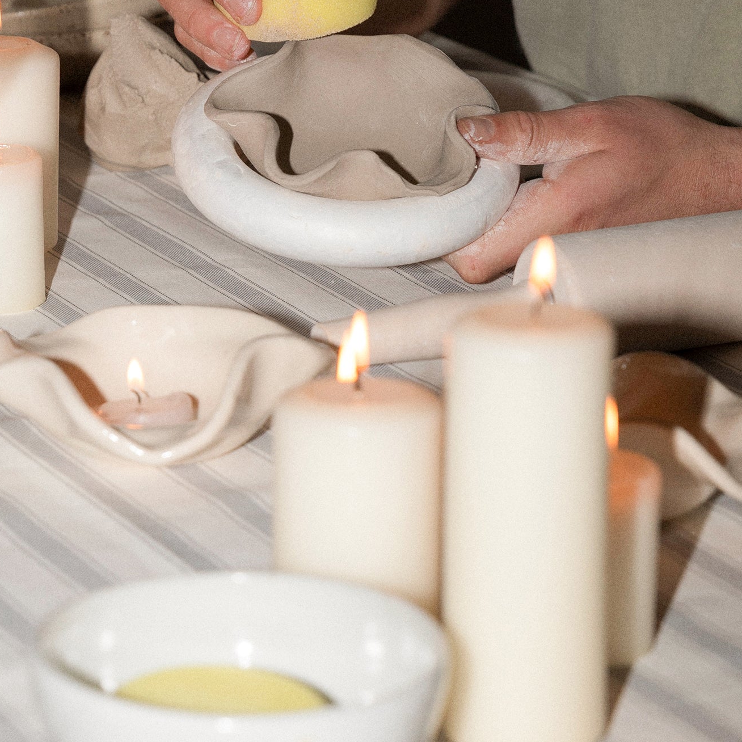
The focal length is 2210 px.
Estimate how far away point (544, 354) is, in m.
0.66
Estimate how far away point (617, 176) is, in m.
1.05
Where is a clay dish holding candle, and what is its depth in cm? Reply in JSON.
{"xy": [170, 380], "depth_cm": 86.7}
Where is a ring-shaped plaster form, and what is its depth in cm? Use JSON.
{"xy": [328, 216], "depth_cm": 94.0}
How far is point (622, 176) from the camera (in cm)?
105.4
